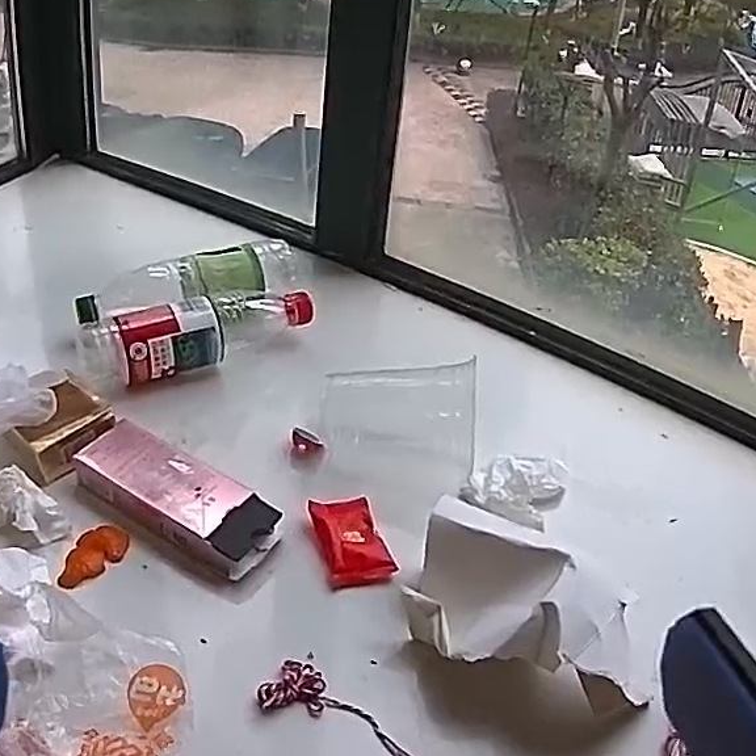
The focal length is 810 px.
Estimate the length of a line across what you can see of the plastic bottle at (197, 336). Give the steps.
Physical size ≈ 22.3 cm
Edge pixels: (77, 356), (313, 317)
Size in the image = √((313 − 77)² + (356 − 317)²) = 239 px
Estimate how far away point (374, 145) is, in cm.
79.8
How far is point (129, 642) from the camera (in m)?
0.498
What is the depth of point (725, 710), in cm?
9.3
